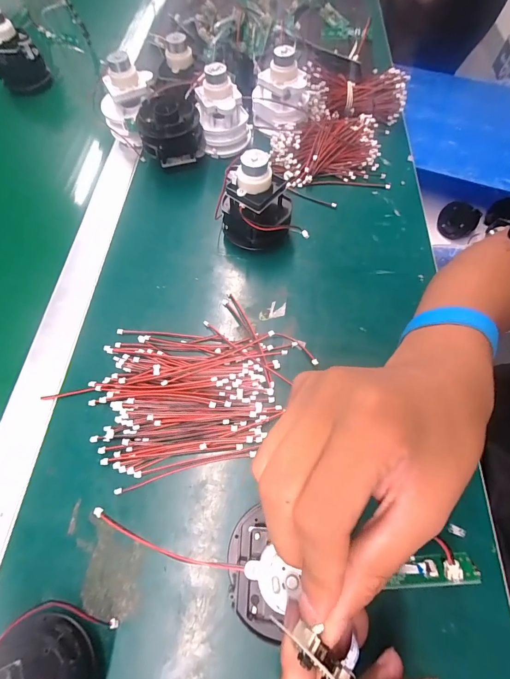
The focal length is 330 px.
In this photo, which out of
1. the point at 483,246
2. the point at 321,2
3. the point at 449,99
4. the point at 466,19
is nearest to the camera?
the point at 483,246

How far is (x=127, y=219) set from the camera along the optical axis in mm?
370

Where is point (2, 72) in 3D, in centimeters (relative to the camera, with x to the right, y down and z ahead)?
(-35.5, -37.7, 46.3)

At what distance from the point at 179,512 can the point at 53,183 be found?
2.055ft

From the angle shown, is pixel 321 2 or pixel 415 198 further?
pixel 321 2

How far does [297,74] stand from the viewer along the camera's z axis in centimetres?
37.6

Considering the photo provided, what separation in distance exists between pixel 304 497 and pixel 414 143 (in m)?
0.802

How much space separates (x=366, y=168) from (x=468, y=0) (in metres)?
0.781

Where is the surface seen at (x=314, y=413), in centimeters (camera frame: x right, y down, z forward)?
(2.4, 3.0, 13.2)

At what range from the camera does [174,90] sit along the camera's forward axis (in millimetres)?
389

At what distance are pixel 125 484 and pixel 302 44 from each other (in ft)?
2.111

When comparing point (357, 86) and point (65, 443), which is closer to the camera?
point (65, 443)

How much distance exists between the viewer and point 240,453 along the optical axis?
0.845ft

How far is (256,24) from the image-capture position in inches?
20.06

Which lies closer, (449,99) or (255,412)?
(255,412)

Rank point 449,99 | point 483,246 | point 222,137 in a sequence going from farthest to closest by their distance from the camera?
point 449,99, point 222,137, point 483,246

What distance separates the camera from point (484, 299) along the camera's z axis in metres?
0.284

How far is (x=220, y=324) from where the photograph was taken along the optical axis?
309 millimetres

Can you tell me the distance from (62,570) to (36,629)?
0.037 metres

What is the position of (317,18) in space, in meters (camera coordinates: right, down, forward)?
(0.106, -0.544, 0.556)

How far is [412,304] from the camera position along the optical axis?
1.044 ft

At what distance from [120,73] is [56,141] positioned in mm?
271

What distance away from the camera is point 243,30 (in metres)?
0.521
